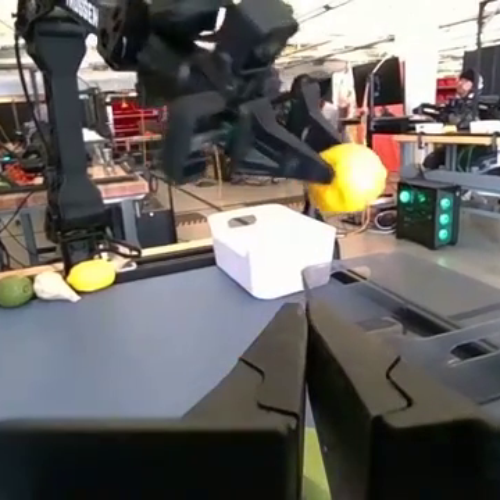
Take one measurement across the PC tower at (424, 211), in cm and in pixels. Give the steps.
Actual size ≈ 49.4 cm
Endpoints: (397, 210), (458, 214)
Size in the image = √((458 − 397)² + (214 − 210)²) = 61 px
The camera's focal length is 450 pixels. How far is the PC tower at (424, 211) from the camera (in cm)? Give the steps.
Distance from the camera = focal length × actual size / size in the image = 450 × 49.4 / 61 = 364.4 cm
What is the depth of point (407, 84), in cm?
386.9
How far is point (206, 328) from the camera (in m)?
0.577
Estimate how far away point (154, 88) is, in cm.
38.8
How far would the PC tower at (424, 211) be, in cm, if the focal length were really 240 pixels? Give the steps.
Distance from the camera = focal length × actual size / size in the image = 240 × 49.4 / 61 = 194.4 cm
